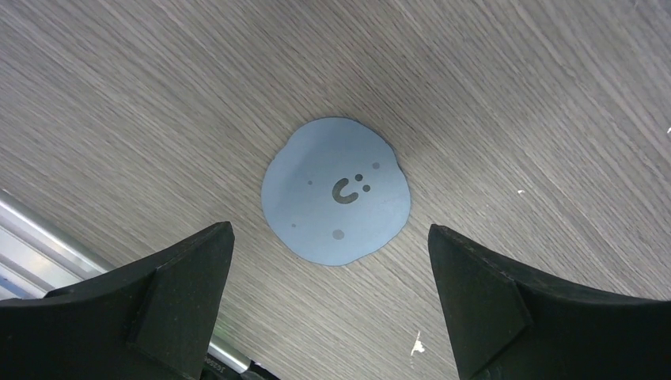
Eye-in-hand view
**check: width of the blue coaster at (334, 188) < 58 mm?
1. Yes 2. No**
2

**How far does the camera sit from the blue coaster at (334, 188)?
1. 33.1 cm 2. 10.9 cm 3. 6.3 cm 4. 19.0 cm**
4

